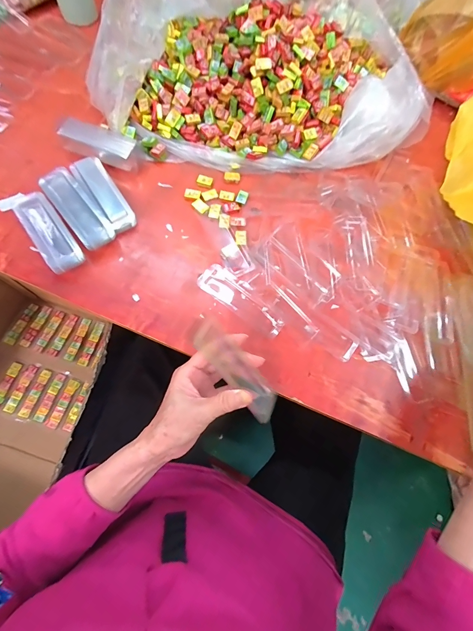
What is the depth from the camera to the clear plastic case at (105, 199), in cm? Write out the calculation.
Edge pixels: (80, 160), (130, 228)
True size across the line of sight ≈ 13.3 cm
Size in pixels = √((130 - 80)² + (228 - 160)²) = 84 px
Focal length ≈ 310 px
Distance from the camera = focal length × true size / size in pixels = 310 × 13.3 / 84 = 49.1 cm
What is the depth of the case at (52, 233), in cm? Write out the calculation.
Edge pixels: (24, 197), (72, 268)
True size across the line of sight ≈ 12.5 cm
Size in pixels = √((72 - 24)² + (268 - 197)²) = 86 px
Distance from the camera = focal length × true size / size in pixels = 310 × 12.5 / 86 = 45.1 cm
